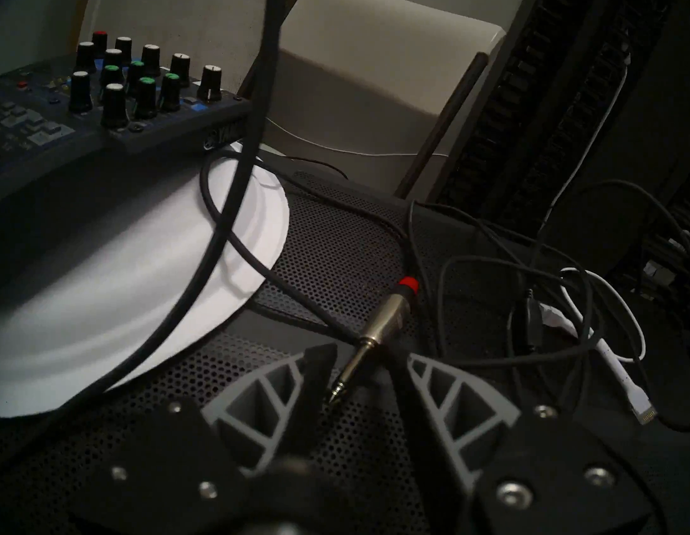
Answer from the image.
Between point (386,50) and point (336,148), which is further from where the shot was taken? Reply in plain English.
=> Point (336,148) is the farther one.
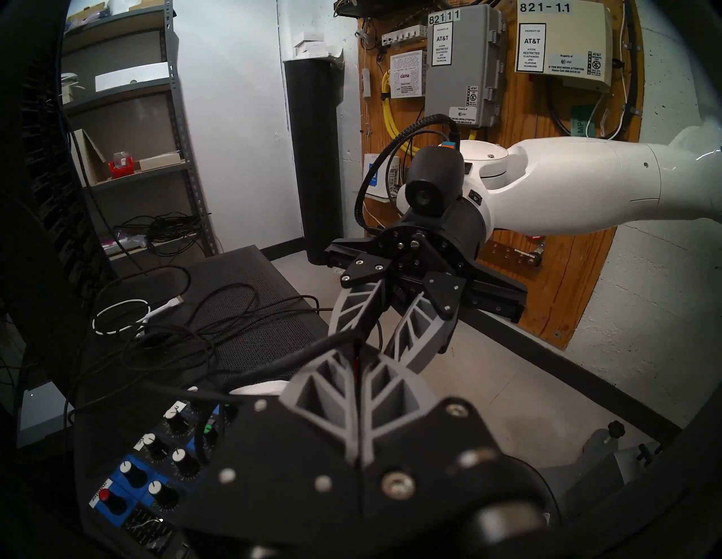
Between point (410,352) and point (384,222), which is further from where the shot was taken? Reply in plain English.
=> Point (384,222) is the farther one.
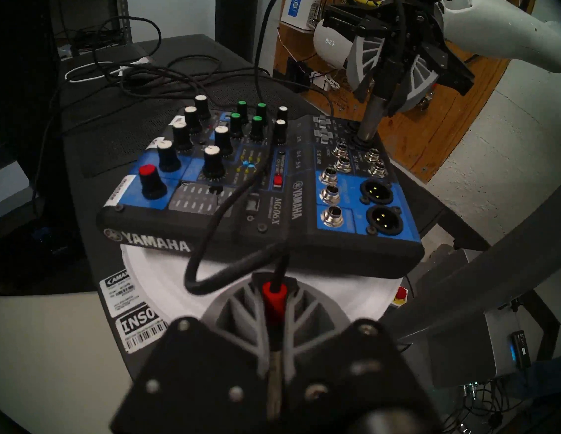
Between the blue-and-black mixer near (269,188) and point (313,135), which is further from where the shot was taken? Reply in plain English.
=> Point (313,135) is the farther one.
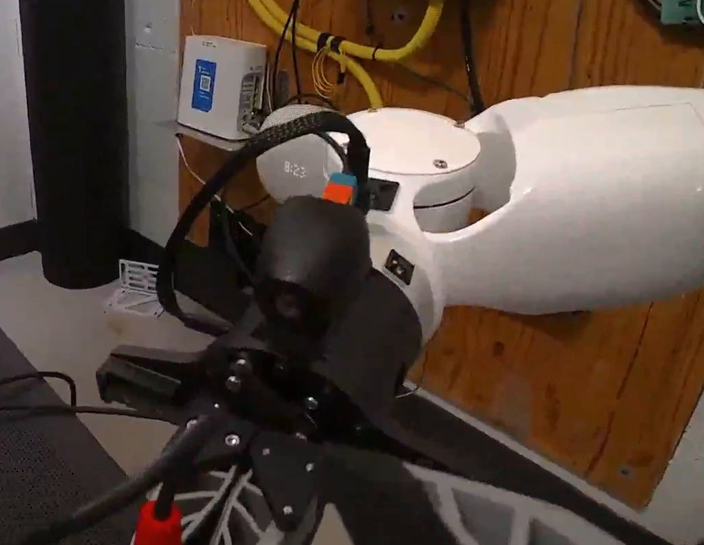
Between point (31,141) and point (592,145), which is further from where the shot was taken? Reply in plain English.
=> Point (31,141) is the farther one.
